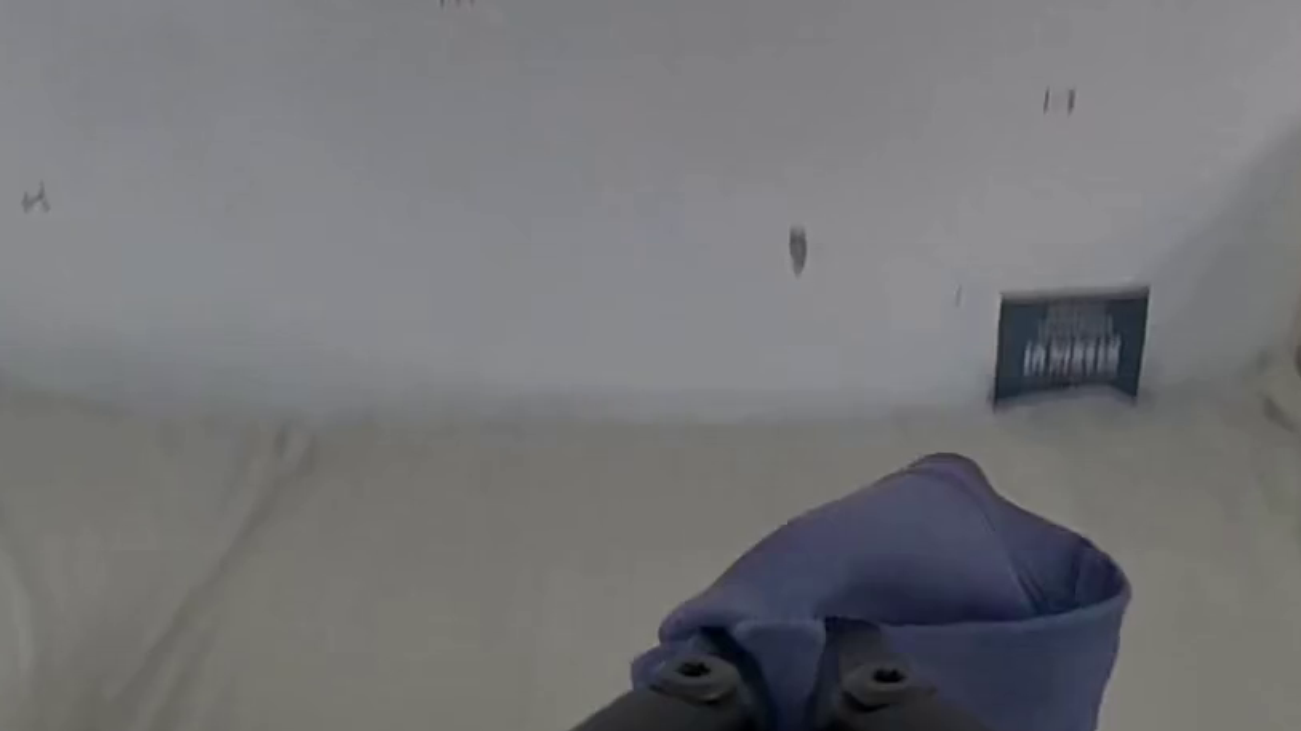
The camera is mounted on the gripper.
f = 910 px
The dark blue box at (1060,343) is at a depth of 100.4 centimetres.
